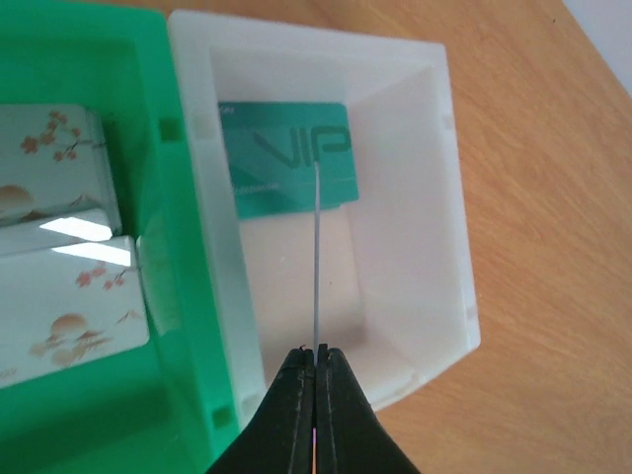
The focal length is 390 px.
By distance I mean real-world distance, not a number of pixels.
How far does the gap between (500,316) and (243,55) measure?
29.0 centimetres

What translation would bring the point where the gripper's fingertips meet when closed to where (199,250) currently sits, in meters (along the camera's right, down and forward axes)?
(-0.035, -0.029, 0.022)

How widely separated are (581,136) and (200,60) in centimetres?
41.3

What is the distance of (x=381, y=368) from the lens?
0.211 m

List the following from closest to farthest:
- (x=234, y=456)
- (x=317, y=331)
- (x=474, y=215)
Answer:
(x=234, y=456) → (x=317, y=331) → (x=474, y=215)

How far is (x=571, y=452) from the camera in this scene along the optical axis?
0.371 m

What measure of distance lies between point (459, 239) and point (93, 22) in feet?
0.522

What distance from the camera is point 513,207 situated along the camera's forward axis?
330mm

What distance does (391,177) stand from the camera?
203 mm

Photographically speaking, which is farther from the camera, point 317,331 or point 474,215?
point 474,215

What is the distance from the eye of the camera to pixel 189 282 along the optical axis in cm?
11.5

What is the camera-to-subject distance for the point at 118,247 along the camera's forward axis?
0.518 ft

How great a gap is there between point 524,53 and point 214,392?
0.376m

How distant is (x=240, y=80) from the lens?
15.3 cm

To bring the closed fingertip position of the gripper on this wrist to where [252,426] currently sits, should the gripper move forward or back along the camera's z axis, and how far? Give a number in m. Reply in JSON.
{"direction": "back", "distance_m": 0.035}

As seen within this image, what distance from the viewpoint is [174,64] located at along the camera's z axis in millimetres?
114

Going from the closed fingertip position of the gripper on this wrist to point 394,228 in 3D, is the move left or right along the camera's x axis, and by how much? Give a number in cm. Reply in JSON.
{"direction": "right", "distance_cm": 4.3}

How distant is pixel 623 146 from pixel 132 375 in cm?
53.8

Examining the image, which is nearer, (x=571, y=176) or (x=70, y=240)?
(x=70, y=240)

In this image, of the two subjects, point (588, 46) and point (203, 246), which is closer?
point (203, 246)

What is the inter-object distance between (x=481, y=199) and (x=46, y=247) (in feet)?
0.947

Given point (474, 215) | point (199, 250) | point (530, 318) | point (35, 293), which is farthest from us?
point (530, 318)

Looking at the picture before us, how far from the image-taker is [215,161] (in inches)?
4.69

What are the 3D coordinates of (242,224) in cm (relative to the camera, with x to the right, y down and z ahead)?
(-3.7, -0.5, 20.4)

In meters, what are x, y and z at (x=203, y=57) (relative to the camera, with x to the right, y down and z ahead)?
(-0.033, -0.054, 0.118)

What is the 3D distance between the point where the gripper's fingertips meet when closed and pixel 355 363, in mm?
134

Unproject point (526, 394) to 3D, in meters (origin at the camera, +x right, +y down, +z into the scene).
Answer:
(0.188, 0.141, 0.336)
